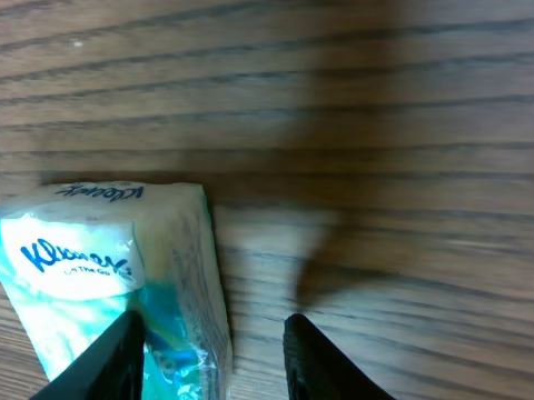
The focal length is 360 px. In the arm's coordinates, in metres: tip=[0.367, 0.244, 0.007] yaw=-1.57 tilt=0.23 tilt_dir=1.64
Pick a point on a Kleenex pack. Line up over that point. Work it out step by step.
Kleenex pack: at (98, 248)
Going straight down, the gripper lands at: (223, 327)
Offset right in the picture ≈ -0.026 m
Offset up in the picture ≈ 0.028 m
Picture right, in the arm's axes = (cos(yaw), sin(yaw)) = (cos(-1.57), sin(-1.57)) = (0.001, -1.000)
Picture up, in the arm's axes = (-sin(yaw), cos(yaw)) = (1.000, 0.001)
Move = offset right · picture right + offset up · picture up = -0.026 · (0.001, -1.000) + 0.028 · (1.000, 0.001) = (0.028, 0.026) m
Goal = tip + move = (0.367, 0.244) + (0.028, 0.026) = (0.395, 0.270) m
Distance to move = √(0.028² + 0.026²) = 0.038 m
Lined up before moving (within 0.02 m)? 0.038 ≥ 0.02, so no
